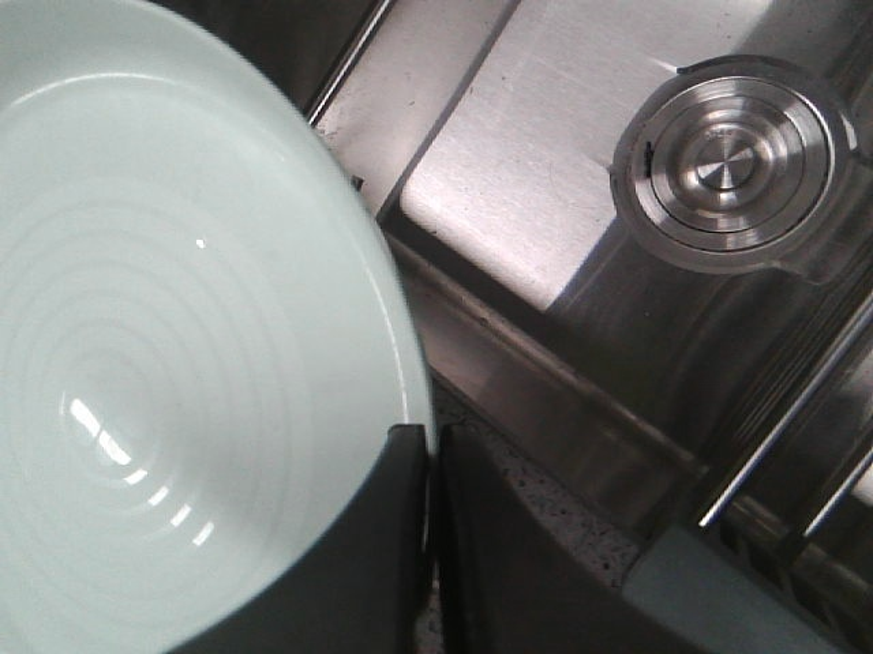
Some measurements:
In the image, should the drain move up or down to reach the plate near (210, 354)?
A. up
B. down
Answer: B
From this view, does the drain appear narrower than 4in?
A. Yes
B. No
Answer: B
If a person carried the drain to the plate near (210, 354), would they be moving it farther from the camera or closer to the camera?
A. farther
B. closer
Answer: B
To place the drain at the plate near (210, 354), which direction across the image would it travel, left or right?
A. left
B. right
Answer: A
